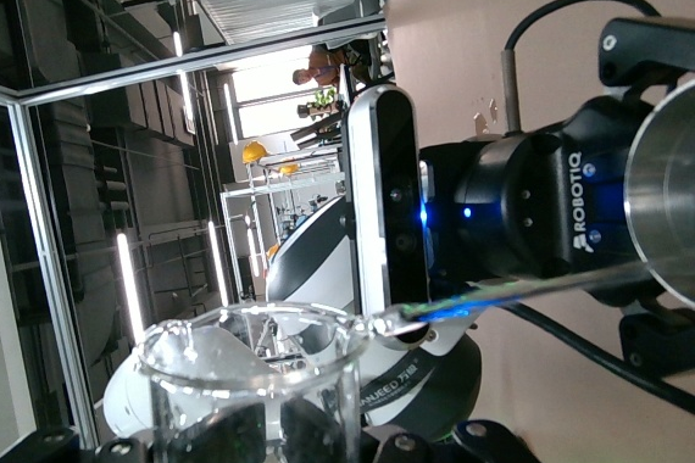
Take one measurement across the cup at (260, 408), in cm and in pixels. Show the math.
True size ≈ 4.6 cm
Edges: (153, 408), (357, 408)
Size in pixels = 357 − 153 = 204 px
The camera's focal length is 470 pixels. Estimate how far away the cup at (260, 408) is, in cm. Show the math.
Depth = focal length × true size / size in pixels = 470 × 4.6 / 204 = 10.6 cm
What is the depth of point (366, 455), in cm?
11.3
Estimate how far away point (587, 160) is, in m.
0.174
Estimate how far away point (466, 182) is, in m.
0.219
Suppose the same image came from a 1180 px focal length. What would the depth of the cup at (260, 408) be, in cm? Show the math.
Depth = focal length × true size / size in pixels = 1180 × 4.6 / 204 = 26.6 cm
